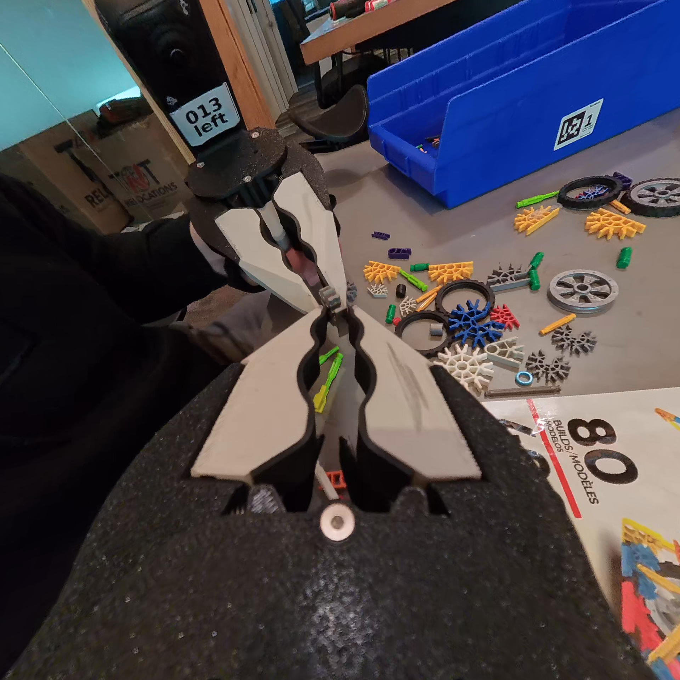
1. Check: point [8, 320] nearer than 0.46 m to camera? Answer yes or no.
Yes
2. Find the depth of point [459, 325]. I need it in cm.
20.9 cm
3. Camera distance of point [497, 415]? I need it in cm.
16.3 cm
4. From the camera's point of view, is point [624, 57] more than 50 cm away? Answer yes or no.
No
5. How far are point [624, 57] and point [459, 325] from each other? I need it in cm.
28.1 cm
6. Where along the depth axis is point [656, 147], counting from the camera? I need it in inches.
10.7 in
